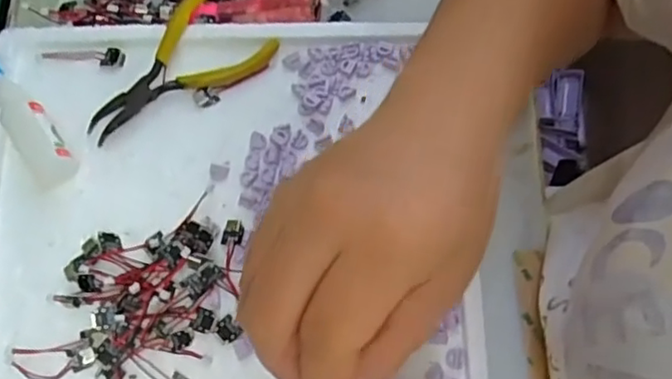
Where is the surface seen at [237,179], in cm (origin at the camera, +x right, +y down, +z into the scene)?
(-5.6, -0.5, 35.2)

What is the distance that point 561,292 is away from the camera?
0.325 meters

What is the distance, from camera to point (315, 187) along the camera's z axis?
0.207 m

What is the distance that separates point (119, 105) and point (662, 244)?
0.281 metres

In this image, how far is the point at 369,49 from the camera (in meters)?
0.381

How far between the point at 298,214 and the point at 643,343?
0.139 metres

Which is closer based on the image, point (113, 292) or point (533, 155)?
point (113, 292)

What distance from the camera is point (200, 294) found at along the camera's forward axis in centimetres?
32.3

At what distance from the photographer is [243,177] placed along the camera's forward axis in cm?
35.2

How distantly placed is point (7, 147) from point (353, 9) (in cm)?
22.4

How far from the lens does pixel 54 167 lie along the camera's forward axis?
34.3 cm

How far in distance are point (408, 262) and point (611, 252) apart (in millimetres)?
114

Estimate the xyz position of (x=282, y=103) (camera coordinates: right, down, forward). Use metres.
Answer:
(-0.032, -0.049, 0.369)

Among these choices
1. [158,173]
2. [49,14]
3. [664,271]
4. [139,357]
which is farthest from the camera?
[49,14]

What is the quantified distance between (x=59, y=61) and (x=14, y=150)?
0.216 ft

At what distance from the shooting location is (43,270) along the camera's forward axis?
12.94 inches

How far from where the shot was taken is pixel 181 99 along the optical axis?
365mm

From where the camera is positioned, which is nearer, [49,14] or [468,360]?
[468,360]

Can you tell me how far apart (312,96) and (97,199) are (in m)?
0.135

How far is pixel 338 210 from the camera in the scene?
195 millimetres

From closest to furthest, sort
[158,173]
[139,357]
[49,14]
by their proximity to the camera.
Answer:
1. [139,357]
2. [158,173]
3. [49,14]

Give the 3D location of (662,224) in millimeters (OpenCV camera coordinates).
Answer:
(126, 14, 249)

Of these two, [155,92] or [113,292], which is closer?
[113,292]
